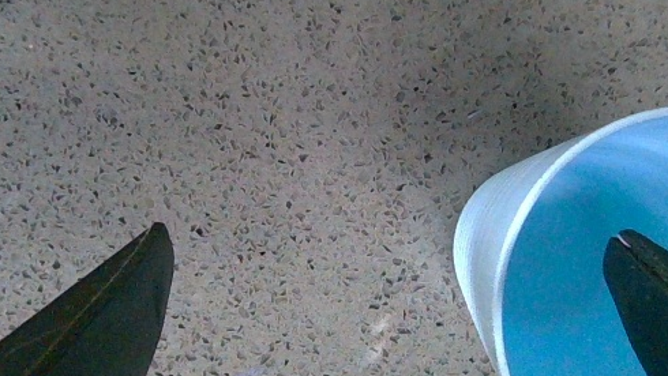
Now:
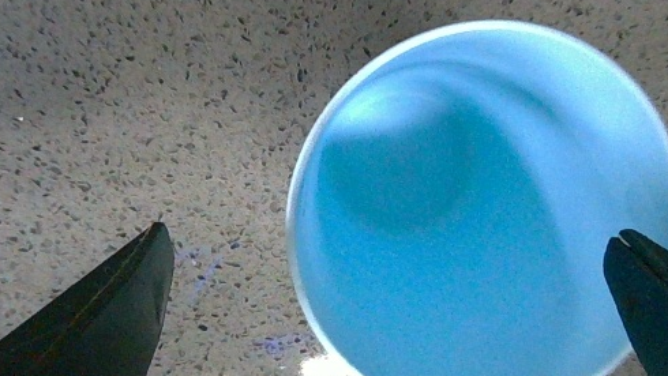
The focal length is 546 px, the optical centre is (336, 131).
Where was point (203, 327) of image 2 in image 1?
out of view
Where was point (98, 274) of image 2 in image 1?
on the gripper
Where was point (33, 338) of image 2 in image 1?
on the gripper
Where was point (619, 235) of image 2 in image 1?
on the gripper
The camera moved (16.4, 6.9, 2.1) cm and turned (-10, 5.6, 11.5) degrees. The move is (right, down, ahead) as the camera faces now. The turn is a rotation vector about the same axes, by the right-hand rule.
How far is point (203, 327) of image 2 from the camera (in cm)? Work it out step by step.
In image 1: out of view, so can't triangulate
Estimated depth ≈ 18.2 cm
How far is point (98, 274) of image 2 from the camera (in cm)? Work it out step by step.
In image 1: it moves with the camera, so can't triangulate
Estimated depth ≈ 8.3 cm
